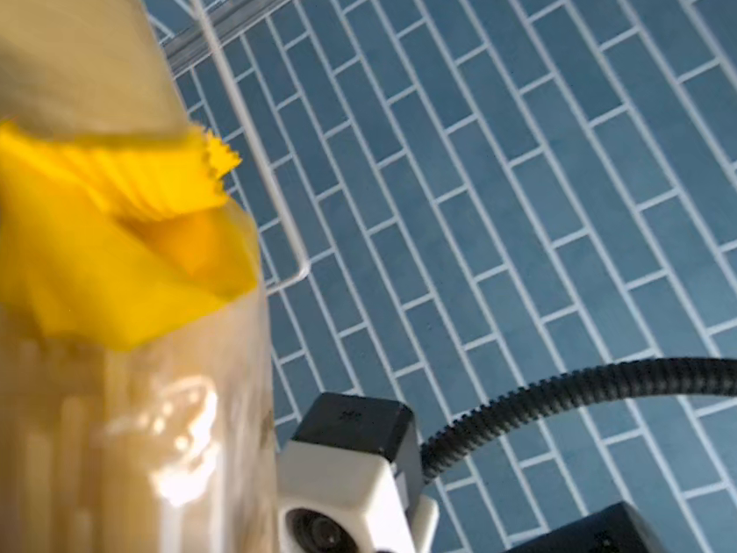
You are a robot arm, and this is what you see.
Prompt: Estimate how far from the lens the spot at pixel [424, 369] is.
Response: 0.734 m.

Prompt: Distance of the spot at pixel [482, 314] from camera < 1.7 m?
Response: Yes.

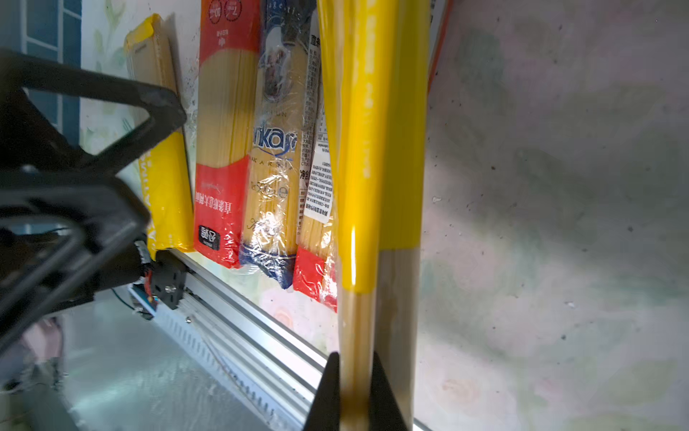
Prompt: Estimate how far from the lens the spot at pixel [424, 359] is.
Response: 0.214 m.

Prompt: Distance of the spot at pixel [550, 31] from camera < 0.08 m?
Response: No.

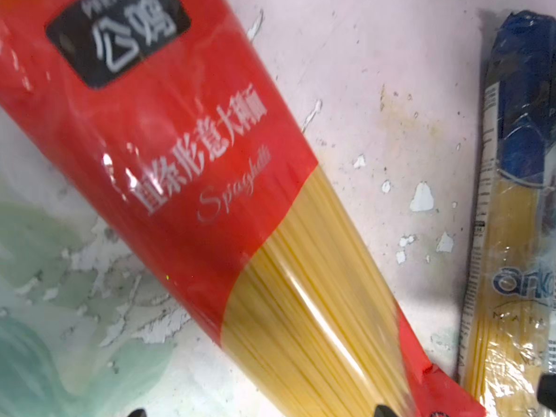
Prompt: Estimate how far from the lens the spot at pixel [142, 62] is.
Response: 0.091 m.

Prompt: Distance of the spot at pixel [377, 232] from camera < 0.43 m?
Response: Yes.

